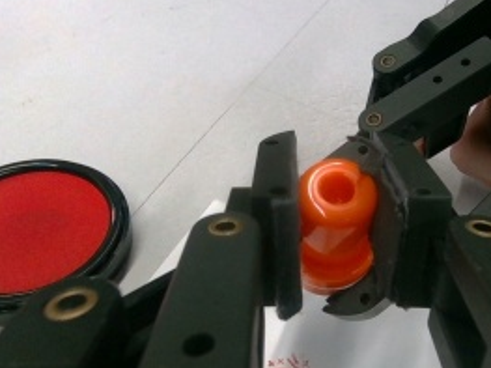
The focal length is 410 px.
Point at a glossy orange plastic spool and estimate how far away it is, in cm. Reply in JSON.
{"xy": [338, 197], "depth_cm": 10.3}
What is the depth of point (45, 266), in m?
0.143
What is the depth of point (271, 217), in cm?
7.8
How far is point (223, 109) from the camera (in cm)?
23.0
